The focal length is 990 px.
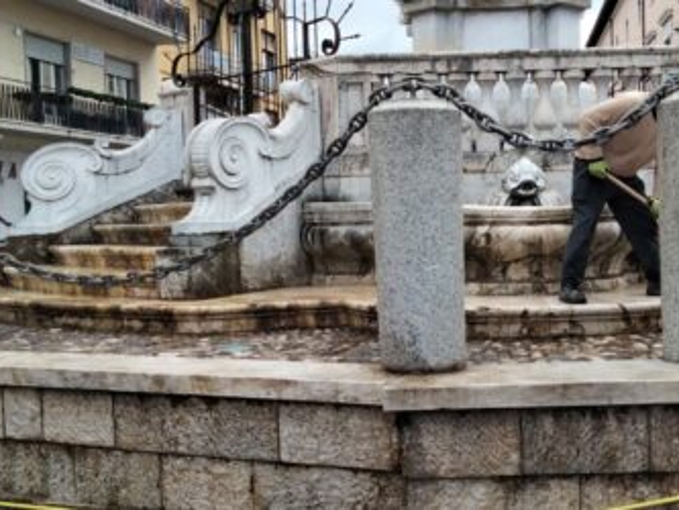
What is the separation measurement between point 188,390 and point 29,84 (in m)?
24.6

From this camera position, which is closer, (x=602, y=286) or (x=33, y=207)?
(x=602, y=286)

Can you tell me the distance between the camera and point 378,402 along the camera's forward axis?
13.2 ft

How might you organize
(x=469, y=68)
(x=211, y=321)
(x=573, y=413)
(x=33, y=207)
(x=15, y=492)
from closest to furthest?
(x=573, y=413) < (x=15, y=492) < (x=211, y=321) < (x=469, y=68) < (x=33, y=207)

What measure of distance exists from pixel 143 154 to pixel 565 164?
4.46 meters

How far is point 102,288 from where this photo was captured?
6.96m

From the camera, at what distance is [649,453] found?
3.94 meters

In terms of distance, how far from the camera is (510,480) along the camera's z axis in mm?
4022

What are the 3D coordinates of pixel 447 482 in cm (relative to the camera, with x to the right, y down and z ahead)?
(45, 94, 405)

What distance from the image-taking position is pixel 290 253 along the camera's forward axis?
23.1 ft

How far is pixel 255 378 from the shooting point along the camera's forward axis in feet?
13.9

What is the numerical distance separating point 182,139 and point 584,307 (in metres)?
5.96

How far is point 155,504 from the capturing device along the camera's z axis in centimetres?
460

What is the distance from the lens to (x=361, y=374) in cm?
422

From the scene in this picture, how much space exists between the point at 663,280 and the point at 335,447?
62.7 inches

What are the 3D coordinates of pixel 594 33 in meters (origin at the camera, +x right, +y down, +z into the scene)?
(14.74, -12.84, 56.11)

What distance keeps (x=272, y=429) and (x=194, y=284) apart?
2341 mm

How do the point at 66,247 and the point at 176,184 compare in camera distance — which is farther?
the point at 176,184

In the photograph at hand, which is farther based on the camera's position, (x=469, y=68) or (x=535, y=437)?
(x=469, y=68)

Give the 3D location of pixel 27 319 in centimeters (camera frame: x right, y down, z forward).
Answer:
(-210, 44, 698)

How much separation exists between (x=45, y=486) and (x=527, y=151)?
13.8 ft

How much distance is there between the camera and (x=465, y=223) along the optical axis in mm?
6231

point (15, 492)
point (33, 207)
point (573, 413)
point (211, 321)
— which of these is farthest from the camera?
point (33, 207)
